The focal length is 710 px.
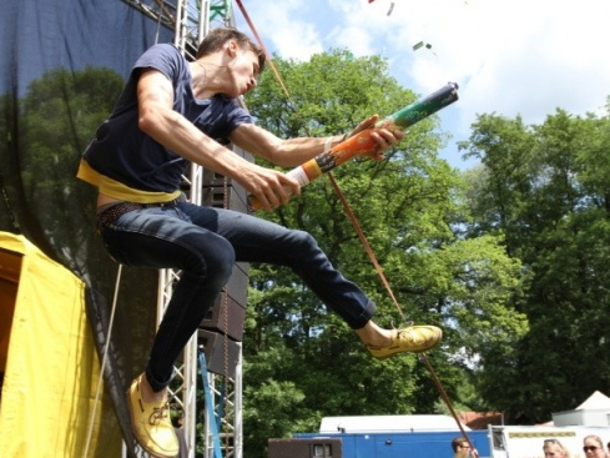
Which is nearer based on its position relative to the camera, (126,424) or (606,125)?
(126,424)

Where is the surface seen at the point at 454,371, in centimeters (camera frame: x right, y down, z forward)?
(418, 397, 1974)

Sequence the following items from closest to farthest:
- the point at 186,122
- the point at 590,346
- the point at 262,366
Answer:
the point at 186,122 < the point at 262,366 < the point at 590,346

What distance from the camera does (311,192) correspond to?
18078 millimetres

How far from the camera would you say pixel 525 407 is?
22.7 meters

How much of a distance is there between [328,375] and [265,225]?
15.7 metres

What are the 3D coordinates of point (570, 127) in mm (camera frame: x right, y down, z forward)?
(9590, -3647, 25461)

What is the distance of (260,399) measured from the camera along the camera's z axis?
16.6m

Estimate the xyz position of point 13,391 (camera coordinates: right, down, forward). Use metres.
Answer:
(-1.57, 0.87, 3.83)

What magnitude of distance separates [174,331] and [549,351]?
22.2 m

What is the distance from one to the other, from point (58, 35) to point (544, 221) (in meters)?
22.8

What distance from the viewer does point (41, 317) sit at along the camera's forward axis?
4.09 meters

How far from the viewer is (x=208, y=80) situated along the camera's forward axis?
2.65m

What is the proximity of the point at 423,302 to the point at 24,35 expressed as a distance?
52.5 ft

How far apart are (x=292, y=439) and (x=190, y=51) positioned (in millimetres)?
4076

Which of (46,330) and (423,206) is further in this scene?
(423,206)

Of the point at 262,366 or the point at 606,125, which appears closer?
the point at 262,366

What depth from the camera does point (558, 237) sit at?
2397 centimetres

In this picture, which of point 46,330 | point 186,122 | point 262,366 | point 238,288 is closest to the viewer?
point 186,122

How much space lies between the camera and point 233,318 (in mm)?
8231

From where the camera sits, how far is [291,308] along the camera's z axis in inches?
737

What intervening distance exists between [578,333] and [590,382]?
5.25 ft

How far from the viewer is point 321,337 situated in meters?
18.7
